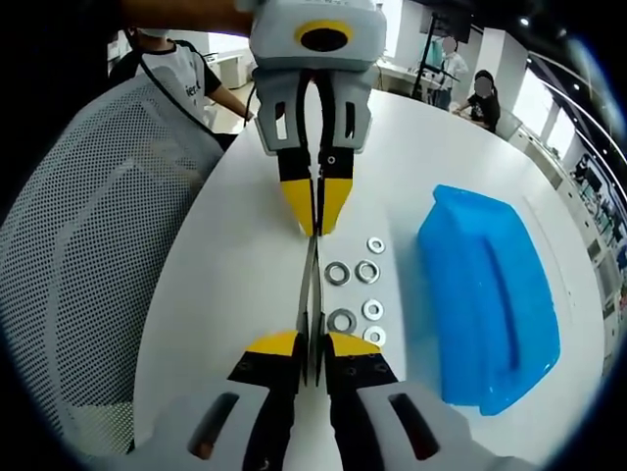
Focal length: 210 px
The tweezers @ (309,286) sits 14.3cm from the camera.
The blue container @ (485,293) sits 14.0cm from the camera.
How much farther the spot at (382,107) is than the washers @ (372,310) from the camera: 27.1cm.
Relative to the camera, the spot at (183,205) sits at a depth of 19.3cm.
